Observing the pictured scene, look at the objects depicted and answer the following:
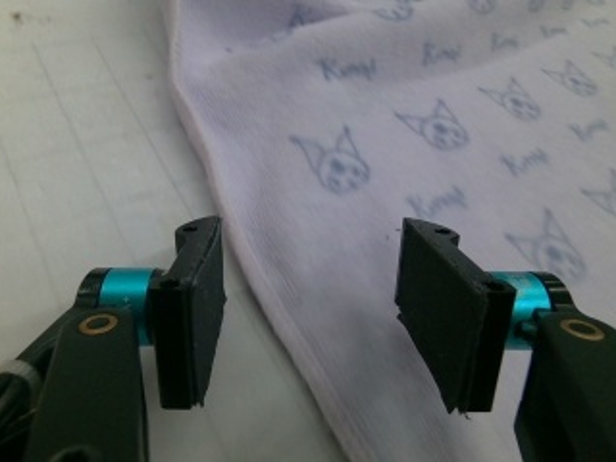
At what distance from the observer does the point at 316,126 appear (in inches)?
5.44

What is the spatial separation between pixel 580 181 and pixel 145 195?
0.171 meters

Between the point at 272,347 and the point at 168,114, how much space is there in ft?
0.267

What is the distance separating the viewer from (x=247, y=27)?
15.7cm

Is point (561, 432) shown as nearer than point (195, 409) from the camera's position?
Yes

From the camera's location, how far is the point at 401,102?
17.0cm

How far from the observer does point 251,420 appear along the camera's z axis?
0.309 feet

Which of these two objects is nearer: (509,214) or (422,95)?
(509,214)

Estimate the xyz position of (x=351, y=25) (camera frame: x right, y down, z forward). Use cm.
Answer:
(1.7, -8.1, 16.6)

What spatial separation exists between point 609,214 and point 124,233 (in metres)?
0.181

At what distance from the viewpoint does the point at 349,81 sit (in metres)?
0.164

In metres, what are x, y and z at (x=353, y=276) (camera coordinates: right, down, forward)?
(0.011, 0.011, 0.103)

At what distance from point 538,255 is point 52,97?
0.539 ft

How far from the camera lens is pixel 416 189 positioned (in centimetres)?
14.0

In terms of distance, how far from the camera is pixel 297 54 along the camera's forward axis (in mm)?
152

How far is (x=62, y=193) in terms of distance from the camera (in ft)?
0.357

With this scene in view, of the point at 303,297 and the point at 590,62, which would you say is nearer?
the point at 303,297

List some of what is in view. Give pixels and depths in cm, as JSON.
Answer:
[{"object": "hem", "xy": [262, 282], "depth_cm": 9.6}]
